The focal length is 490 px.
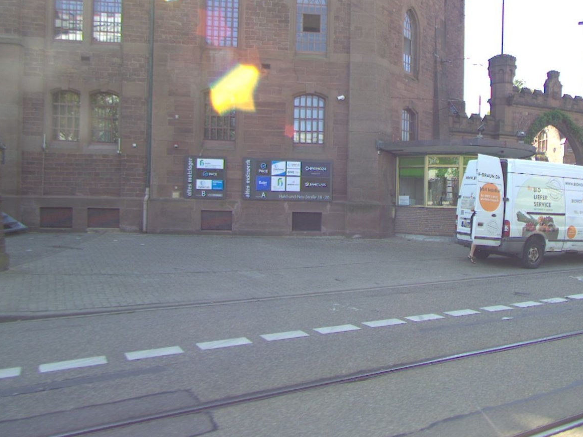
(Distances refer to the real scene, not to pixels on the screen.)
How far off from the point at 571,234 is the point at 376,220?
610cm

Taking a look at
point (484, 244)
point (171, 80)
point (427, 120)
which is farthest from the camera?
point (427, 120)

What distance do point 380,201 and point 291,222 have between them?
3.08 meters

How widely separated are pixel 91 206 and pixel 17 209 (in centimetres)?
221

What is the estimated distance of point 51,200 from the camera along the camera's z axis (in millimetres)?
16710

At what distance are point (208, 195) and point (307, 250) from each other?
4906 mm

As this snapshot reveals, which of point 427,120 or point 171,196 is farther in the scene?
point 427,120

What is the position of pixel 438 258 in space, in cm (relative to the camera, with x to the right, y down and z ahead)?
(362, 96, 1200)

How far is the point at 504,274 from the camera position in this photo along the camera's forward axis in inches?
398

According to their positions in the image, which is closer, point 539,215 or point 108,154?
point 539,215

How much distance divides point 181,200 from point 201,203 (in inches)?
25.3

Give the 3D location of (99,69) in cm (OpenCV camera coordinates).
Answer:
(-627, -473, 1674)

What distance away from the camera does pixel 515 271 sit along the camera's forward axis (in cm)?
1044

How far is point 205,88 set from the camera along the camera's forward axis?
1681 cm

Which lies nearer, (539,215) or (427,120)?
(539,215)

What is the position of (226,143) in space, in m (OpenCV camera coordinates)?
(-2.11, -2.39, 16.68)

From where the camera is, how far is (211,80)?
54.1 ft

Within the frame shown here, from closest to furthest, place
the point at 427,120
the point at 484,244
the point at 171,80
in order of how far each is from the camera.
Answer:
the point at 484,244 < the point at 171,80 < the point at 427,120

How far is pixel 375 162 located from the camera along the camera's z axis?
16.4 m

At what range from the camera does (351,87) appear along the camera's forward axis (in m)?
16.5

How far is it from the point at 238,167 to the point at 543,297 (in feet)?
36.5

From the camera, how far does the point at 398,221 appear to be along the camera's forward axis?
16888 millimetres

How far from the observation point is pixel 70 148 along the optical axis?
55.1 feet
